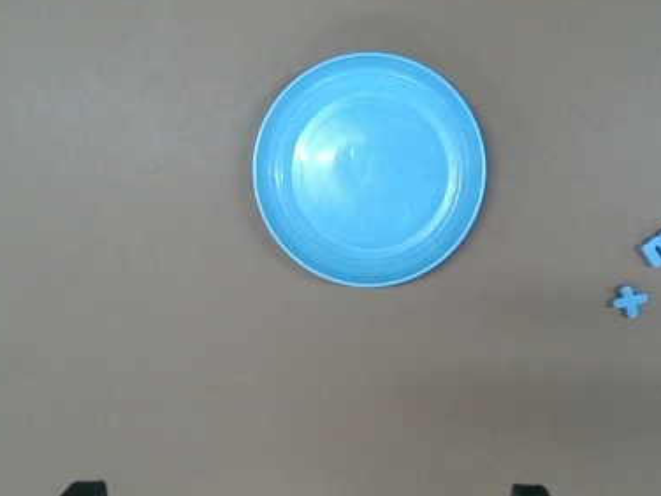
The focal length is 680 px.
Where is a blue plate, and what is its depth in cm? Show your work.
Position in the image: (368, 157)
Edge pixels: (254, 169), (486, 169)
Span in pixels = 486 − 254 = 232 px
Physical span ≈ 19.9 cm
Depth = focal length × physical span / span in pixels = 680 × 19.9 / 232 = 58.3 cm
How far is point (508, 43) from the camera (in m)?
0.59
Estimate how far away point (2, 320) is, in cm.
63.1
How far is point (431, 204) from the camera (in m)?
0.60
